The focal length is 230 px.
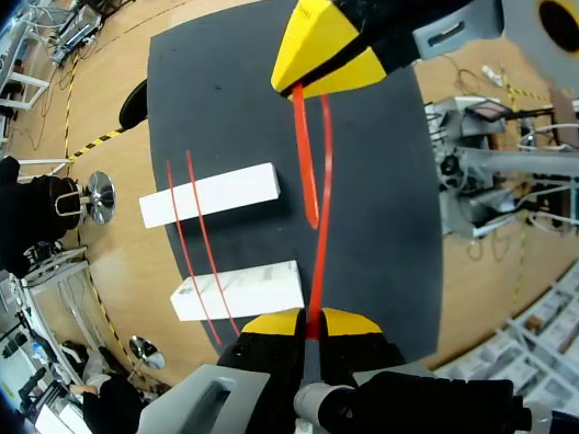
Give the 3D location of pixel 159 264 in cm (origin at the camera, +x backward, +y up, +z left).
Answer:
(-137.4, -32.3, 88.4)

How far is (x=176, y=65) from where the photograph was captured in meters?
0.451

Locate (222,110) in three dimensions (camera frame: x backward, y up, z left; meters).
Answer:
(-0.475, 0.240, 0.159)

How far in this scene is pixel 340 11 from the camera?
61 millimetres

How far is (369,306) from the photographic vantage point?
55.7 centimetres

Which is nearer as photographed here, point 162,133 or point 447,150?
point 162,133

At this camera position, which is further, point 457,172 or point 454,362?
point 454,362

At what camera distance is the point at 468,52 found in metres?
1.109

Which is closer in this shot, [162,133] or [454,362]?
[162,133]

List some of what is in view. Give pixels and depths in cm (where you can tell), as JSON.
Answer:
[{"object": "thin red tape", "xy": [308, 169]}, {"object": "white block", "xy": [239, 289], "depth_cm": 43.1}]

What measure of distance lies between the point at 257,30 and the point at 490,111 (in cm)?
113.4

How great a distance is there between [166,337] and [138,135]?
1486 mm

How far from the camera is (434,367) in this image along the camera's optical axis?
1.580 m

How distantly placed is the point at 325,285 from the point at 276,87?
51.4 cm

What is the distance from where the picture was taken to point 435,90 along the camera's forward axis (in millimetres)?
1195

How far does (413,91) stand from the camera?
46.3 centimetres

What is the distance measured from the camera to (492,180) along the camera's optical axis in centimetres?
108.5

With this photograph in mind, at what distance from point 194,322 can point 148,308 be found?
399 millimetres
